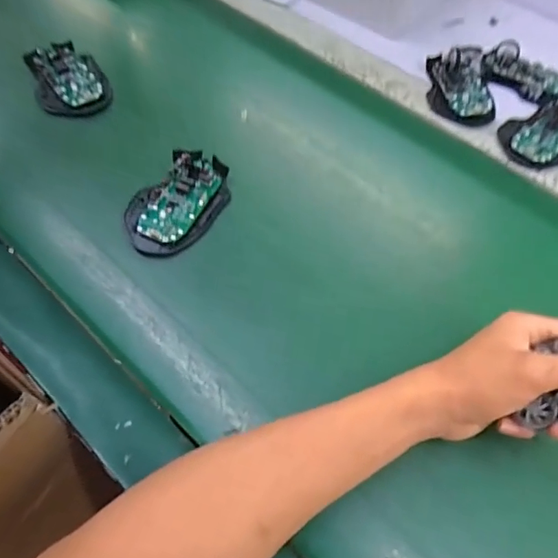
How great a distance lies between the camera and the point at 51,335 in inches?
14.55

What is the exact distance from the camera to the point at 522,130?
51.1cm

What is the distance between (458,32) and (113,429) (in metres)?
0.612

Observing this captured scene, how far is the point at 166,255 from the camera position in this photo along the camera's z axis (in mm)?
412

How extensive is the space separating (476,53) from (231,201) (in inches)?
14.49

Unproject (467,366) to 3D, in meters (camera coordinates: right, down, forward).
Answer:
(0.117, 0.054, 0.297)

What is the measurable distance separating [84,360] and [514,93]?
0.534 m

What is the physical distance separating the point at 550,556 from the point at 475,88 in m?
0.457

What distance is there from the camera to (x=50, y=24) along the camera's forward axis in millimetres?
767

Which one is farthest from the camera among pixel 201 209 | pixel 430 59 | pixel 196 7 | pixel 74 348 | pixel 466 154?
pixel 196 7

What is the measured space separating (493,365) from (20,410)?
0.277m

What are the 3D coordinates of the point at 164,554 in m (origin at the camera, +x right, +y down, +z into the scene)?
(-0.058, 0.140, 0.243)

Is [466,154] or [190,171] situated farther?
[466,154]

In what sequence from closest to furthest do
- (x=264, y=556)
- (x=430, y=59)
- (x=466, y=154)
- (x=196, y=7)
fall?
(x=264, y=556) < (x=466, y=154) < (x=430, y=59) < (x=196, y=7)

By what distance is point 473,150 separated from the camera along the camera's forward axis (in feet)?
1.633

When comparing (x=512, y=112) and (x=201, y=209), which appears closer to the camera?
(x=201, y=209)

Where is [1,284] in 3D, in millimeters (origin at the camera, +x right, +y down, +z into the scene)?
(-215, 5, 371)

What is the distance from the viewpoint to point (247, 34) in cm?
59.1

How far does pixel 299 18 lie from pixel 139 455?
0.556 metres

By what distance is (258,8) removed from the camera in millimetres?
627

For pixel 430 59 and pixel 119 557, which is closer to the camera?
pixel 119 557

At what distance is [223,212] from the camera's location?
1.442 ft

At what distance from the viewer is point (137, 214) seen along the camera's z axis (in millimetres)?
431
